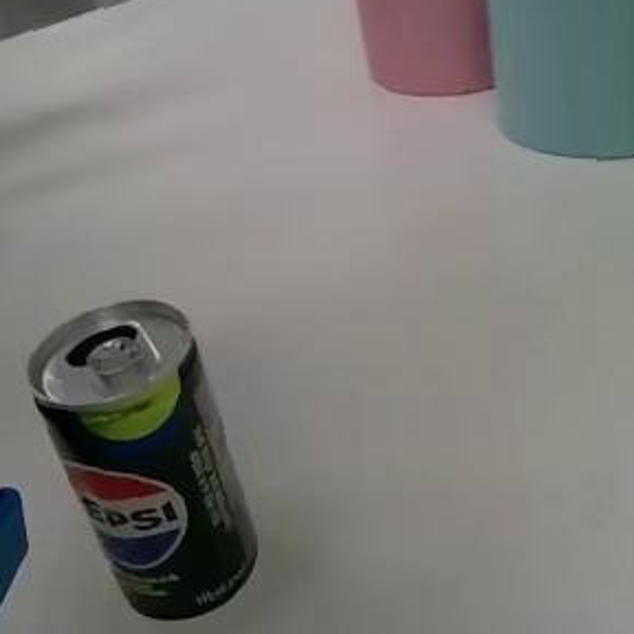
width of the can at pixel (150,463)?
2.0in or so.
